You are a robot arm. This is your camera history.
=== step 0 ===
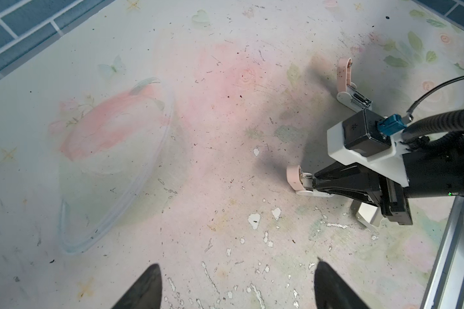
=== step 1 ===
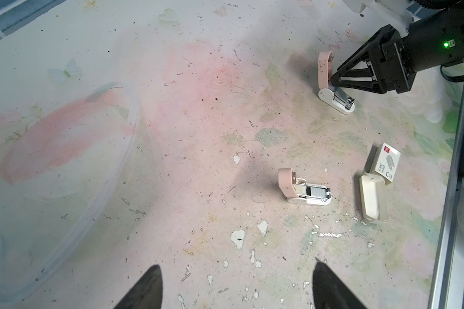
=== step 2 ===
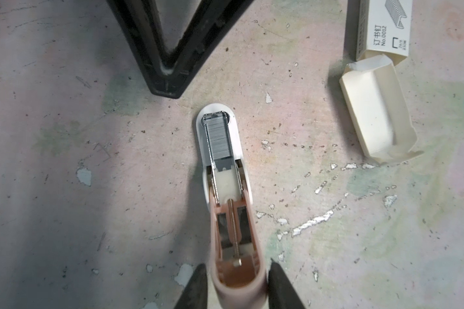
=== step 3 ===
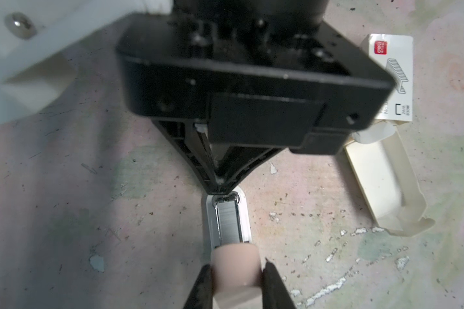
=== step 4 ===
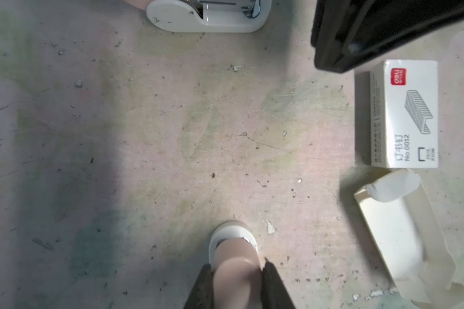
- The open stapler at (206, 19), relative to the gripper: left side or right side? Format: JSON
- {"estimate": "left"}
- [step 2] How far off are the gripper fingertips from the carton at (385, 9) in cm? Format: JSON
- {"estimate_cm": 17.9}
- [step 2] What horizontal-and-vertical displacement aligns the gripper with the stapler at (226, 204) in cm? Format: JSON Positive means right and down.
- {"right_cm": -0.4, "down_cm": -0.4}
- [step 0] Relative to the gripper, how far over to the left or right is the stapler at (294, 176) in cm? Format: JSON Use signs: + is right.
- {"right_cm": 8.7}
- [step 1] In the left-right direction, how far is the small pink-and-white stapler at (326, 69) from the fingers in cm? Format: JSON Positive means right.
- {"right_cm": 14.4}
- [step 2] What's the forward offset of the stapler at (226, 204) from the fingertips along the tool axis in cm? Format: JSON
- {"estimate_cm": 3.5}
